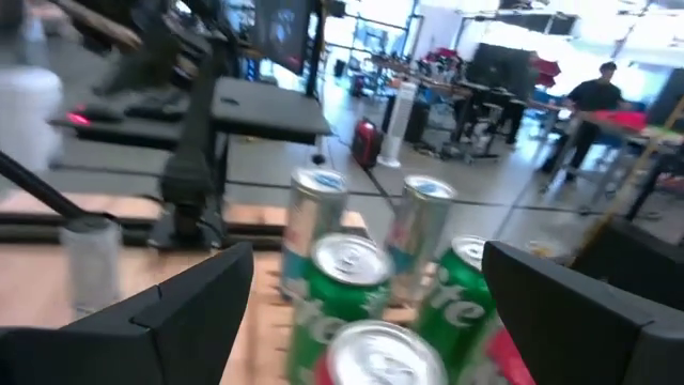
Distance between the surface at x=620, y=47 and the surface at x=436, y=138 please 2.25m
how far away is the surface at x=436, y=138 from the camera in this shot 4.69m
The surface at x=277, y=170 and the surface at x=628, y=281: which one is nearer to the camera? the surface at x=628, y=281
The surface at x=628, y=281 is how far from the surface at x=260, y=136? 2.10m
